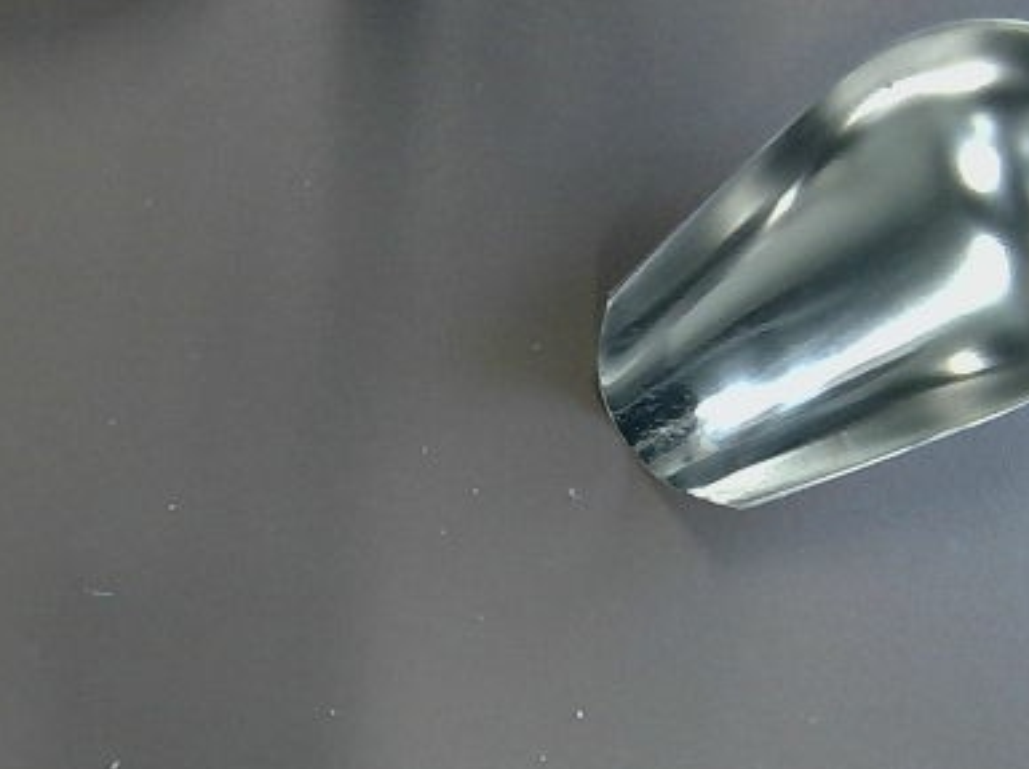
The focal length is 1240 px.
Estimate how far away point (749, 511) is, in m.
0.346
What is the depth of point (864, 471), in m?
0.344
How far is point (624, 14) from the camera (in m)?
0.351
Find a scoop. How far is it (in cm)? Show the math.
Pixel: (877, 265)
Edge pixels: (866, 62), (1015, 408)
Apparent span = √((1015 − 866)² + (408 − 62)²) = 377 px
Physical span ≈ 9.7 cm
Depth = focal length × physical span ÷ apparent span = 1240 × 9.7 ÷ 377 = 31.9 cm
